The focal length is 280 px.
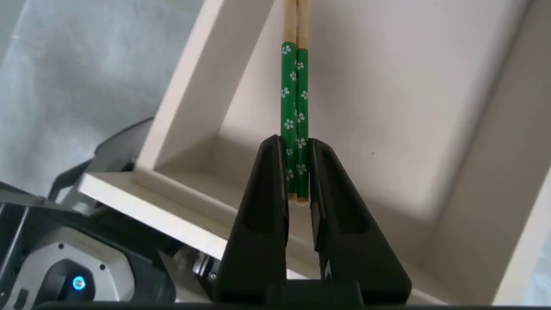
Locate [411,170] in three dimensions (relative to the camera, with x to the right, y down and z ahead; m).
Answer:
(0.188, 0.023, 0.385)

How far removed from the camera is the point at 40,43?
904mm

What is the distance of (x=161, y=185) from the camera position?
0.273 meters

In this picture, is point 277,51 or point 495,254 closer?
point 495,254

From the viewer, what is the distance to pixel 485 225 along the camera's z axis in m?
0.277

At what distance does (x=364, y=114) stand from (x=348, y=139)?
4.1 centimetres

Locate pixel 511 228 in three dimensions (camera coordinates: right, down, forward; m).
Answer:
(0.208, 0.065, 0.246)

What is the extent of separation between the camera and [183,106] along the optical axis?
285 millimetres

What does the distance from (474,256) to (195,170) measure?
1.089 ft

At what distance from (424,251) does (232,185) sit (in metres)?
0.269

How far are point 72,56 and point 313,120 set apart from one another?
89.6 centimetres

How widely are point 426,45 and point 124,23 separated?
866 millimetres

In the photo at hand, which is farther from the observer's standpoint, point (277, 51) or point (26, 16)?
point (26, 16)

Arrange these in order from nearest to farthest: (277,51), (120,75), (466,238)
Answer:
(466,238), (277,51), (120,75)

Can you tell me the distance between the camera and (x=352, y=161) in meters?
0.394

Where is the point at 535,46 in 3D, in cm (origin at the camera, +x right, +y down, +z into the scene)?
(29.0, -12.0, 31.1)

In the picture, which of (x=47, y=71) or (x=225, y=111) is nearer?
(x=225, y=111)

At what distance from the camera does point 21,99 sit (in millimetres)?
919

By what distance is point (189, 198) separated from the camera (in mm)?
272

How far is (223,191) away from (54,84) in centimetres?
90.1

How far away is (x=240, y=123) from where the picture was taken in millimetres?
416

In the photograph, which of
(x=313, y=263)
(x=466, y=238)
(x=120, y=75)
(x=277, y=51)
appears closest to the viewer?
(x=313, y=263)

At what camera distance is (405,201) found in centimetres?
38.4
